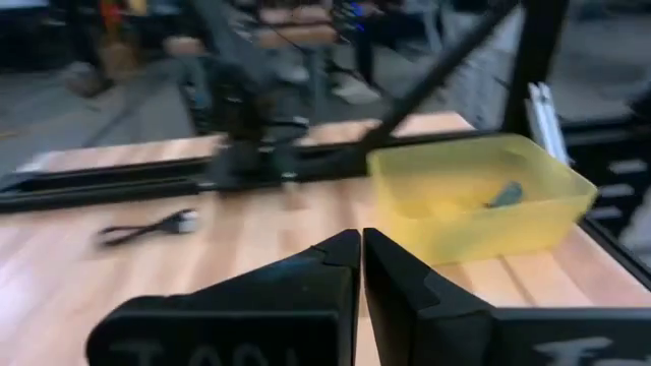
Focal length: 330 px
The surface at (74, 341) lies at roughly 27.3 cm from the camera.
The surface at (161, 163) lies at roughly 47.8 cm from the camera.
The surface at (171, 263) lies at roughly 34.0 cm from the camera.
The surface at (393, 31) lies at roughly 226.9 cm from the camera.
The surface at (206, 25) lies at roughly 34.7 cm from the camera.
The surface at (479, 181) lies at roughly 37.6 cm from the camera.
